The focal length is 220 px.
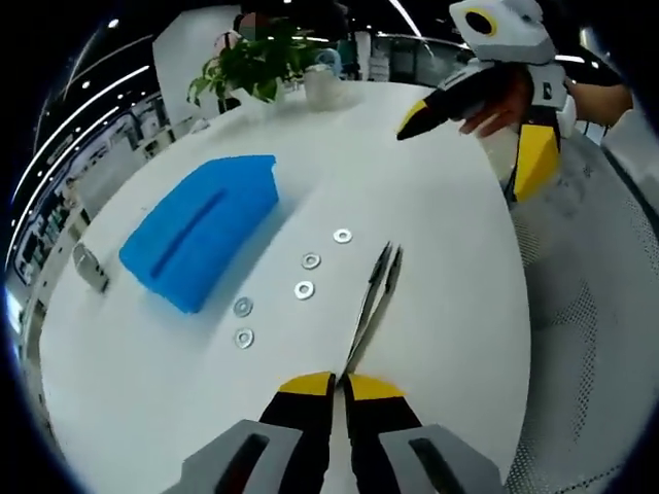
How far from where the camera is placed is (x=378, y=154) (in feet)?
0.989

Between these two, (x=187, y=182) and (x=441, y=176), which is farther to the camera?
(x=441, y=176)

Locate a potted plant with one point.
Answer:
(257, 61)

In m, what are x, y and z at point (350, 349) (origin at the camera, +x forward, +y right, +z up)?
(0.139, 0.007, -0.056)

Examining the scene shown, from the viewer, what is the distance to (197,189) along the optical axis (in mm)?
223

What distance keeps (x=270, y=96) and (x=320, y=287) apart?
1.870ft

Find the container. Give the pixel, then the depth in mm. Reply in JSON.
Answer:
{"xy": [175, 279], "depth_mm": 126}

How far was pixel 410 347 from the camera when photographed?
136 millimetres

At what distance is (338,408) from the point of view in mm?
116

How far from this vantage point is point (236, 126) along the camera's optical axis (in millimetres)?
549

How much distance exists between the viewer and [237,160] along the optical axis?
212 mm

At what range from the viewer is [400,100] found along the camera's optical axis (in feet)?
1.963

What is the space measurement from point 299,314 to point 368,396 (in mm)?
89

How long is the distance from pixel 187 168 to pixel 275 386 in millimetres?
511

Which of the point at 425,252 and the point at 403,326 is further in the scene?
the point at 425,252

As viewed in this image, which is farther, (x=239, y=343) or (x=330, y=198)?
(x=330, y=198)

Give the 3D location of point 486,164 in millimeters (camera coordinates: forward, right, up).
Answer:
(289, 258, 182)

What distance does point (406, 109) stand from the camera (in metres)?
0.503

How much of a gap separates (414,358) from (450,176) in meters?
0.252

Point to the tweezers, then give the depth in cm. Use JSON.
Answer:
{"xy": [370, 300], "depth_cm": 16.1}
